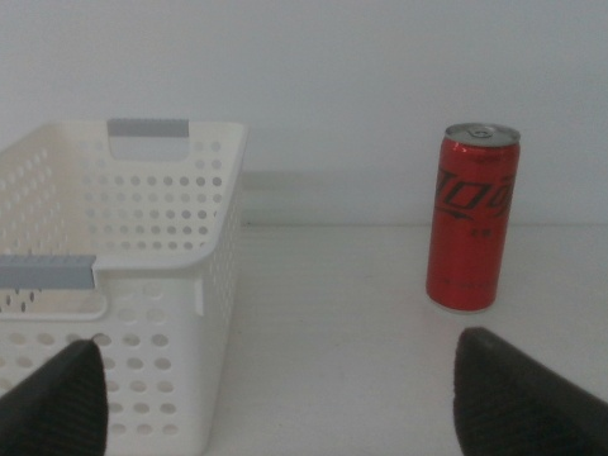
In a vertically flipped version of this photo, is the can located at x=473, y=217 on the right or left?
Answer: Right
If the dustbin located at x=161, y=202 is nudged a bit to the right in the camera view, does the horizontal gap between it and the can located at x=473, y=217 shrink?
Answer: Yes
